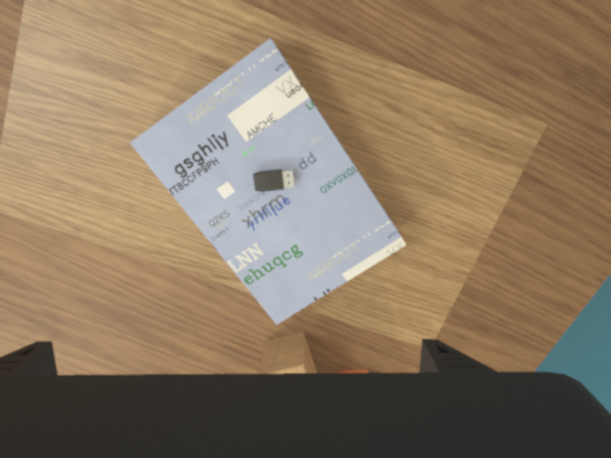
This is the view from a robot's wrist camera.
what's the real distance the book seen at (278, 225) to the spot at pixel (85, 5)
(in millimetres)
Around 238 mm
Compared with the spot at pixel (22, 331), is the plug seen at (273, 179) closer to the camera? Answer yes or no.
Yes
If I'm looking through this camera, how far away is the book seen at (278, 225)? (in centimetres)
Around 42.1 cm
